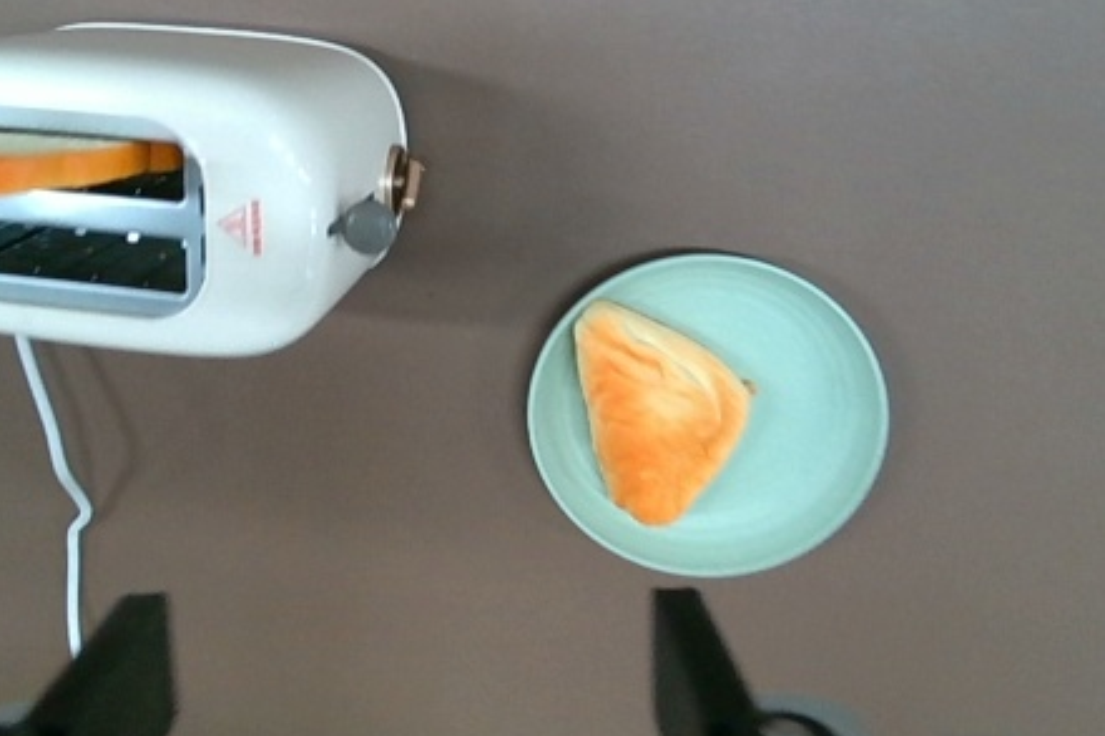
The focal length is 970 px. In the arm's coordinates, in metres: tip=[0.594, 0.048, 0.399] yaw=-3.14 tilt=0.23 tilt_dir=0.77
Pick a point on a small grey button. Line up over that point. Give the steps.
Small grey button: pixel (365, 224)
Where the gripper would land: (585, 152)
Error right in the picture ≈ -0.085 m
Error up in the picture ≈ -0.007 m
Picture right, in the arm's axes = (cos(yaw), sin(yaw)) = (cos(-3.14), sin(-3.14)) = (-1.000, -0.002)
Picture up, in the arm's axes = (-sin(yaw), cos(yaw)) = (0.002, -1.000)
Move = error right · picture right + error up · picture up = -0.085 · (-1.000, -0.002) + (-0.007) · (0.002, -1.000) = (0.085, 0.007) m
Target = tip + move = (0.594, 0.048) + (0.085, 0.007) = (0.679, 0.055) m
Length of the move = √(0.085² + 0.007²) = 0.085 m
Lined up before moving (within 0.02 m)? 0.085 ≥ 0.02, so no
